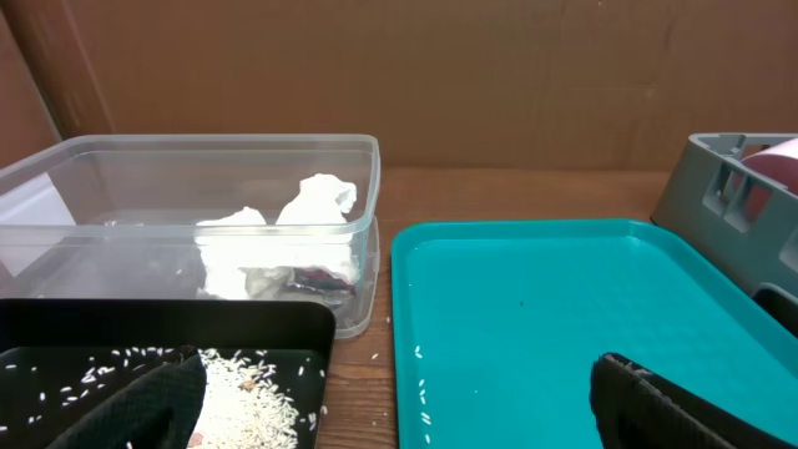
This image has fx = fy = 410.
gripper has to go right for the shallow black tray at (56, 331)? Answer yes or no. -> No.
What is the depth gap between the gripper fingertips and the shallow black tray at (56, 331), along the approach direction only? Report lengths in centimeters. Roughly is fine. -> 16 cm.
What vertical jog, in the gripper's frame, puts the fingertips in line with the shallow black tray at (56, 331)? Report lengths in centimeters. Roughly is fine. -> Down: 13 cm.
